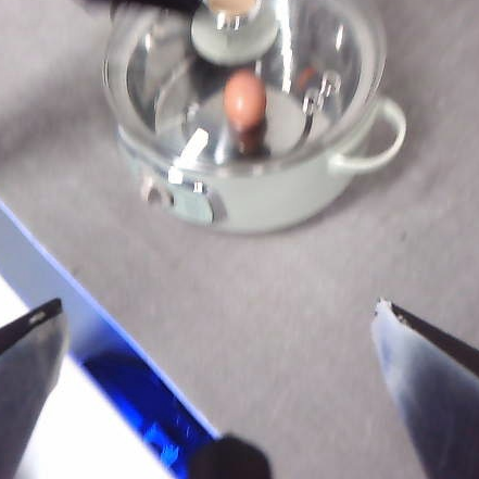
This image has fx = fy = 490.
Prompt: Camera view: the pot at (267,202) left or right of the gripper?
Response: Right.

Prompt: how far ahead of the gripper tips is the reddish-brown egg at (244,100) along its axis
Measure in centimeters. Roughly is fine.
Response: Approximately 35 cm.

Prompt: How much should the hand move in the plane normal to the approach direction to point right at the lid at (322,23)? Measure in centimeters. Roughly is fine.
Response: 9 cm right, 7 cm up.

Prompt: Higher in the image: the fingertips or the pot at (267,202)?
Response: The pot at (267,202).

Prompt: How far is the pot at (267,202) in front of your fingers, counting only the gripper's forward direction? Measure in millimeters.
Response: Approximately 274 mm.

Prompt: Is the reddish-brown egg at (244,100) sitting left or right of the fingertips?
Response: Right.

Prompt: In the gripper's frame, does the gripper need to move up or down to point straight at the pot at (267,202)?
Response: Down.

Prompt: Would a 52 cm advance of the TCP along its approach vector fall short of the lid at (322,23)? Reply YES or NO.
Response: NO.

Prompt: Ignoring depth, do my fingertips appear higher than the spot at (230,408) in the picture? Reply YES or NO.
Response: YES.

